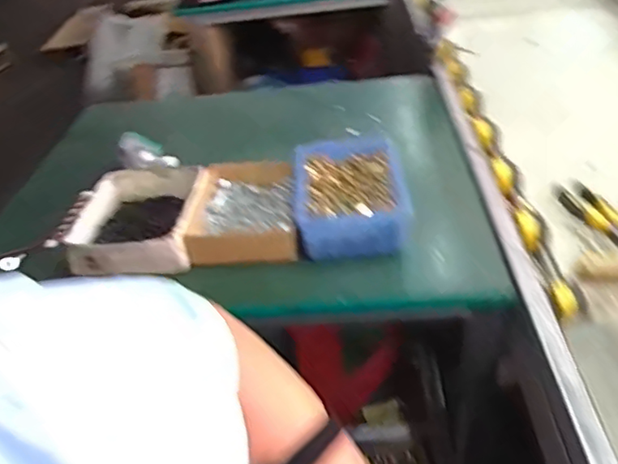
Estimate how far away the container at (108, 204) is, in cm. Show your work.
Opposite edges: (62, 240), (183, 240)
True span ≈ 16.0 cm
Apparent span = 183 − 62 = 121 px
Focal length ≈ 610 px
Depth = focal length × true span ÷ apparent span = 610 × 16.0 ÷ 121 = 80.7 cm
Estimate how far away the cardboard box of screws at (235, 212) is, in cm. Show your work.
Opposite edges: (182, 217), (292, 217)
True span ≈ 14.5 cm
Apparent span = 292 − 182 = 110 px
Depth = focal length × true span ÷ apparent span = 610 × 14.5 ÷ 110 = 80.4 cm
